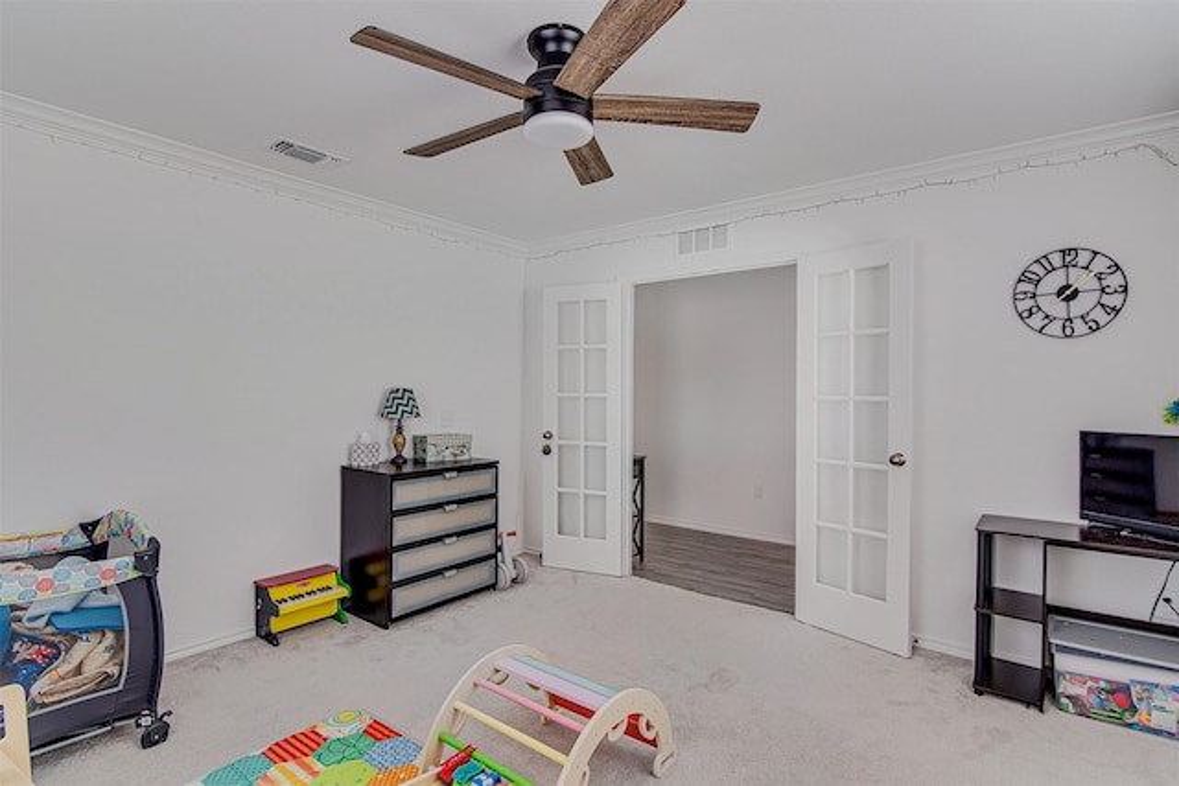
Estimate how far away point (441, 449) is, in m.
3.984
